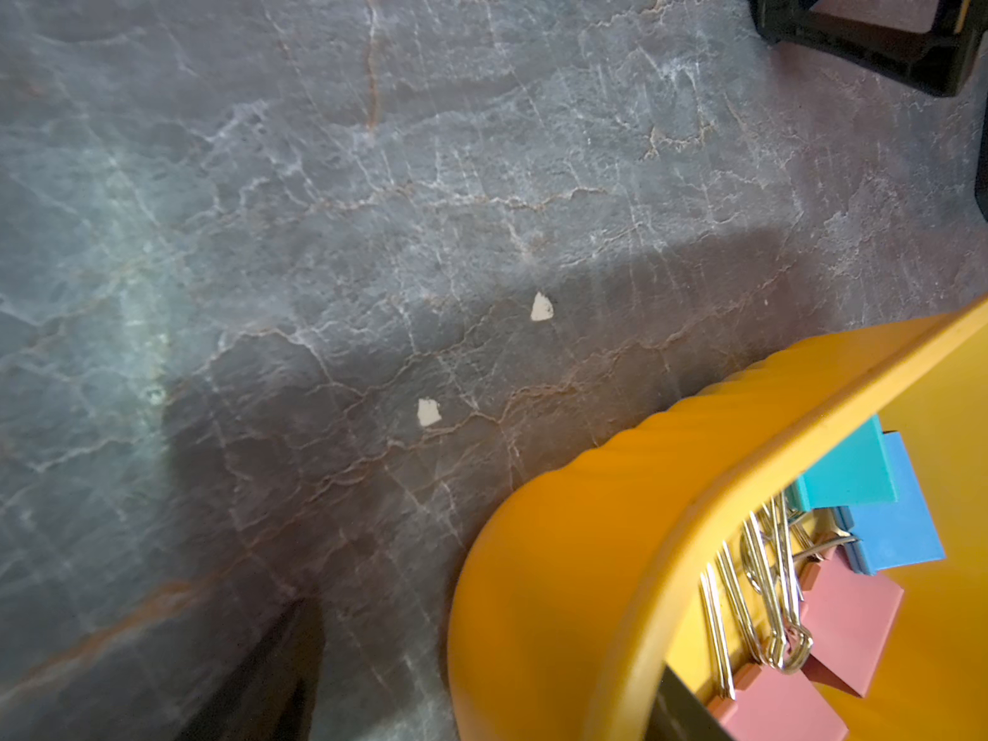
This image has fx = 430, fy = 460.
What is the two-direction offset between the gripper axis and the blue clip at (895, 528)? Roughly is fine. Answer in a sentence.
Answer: The gripper should go 18 centimeters to the right and 4 centimeters down.
